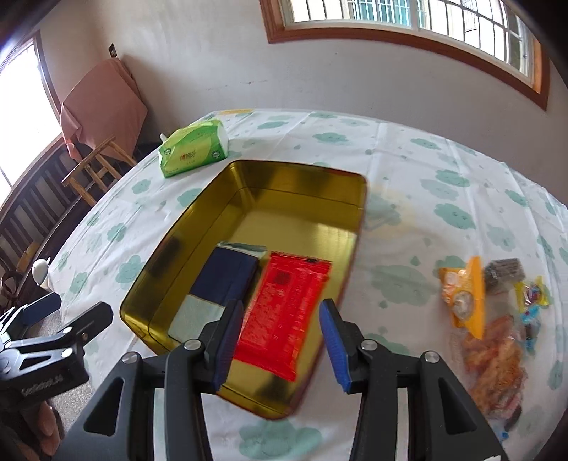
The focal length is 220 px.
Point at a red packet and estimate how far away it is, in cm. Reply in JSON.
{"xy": [279, 312], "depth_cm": 17.6}
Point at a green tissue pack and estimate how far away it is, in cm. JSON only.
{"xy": [198, 144], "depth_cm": 34.6}
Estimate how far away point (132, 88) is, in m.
1.352
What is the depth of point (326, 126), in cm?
40.7
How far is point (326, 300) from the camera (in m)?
0.111
